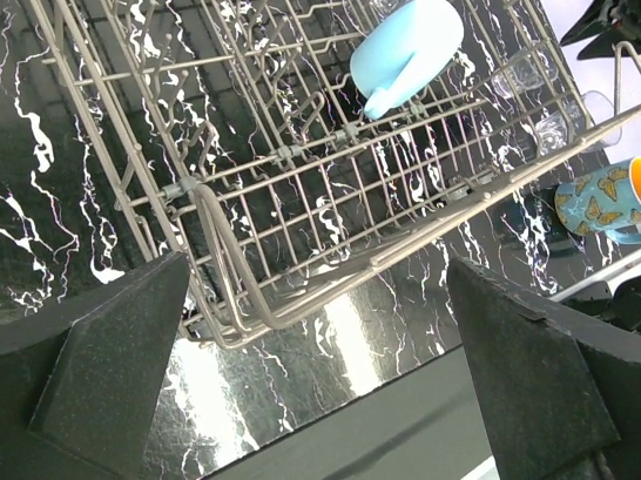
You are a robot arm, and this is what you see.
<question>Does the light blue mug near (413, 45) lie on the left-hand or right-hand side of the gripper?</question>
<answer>right</answer>
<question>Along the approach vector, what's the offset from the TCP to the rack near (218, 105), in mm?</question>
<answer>294 millimetres</answer>
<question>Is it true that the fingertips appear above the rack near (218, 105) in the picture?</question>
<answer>no</answer>
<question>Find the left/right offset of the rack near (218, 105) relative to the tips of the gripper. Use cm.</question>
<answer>left 10.6 centimetres</answer>
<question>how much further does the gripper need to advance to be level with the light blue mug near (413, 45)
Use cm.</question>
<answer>31.3 centimetres</answer>
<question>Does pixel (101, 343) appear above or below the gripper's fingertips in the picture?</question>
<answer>below</answer>
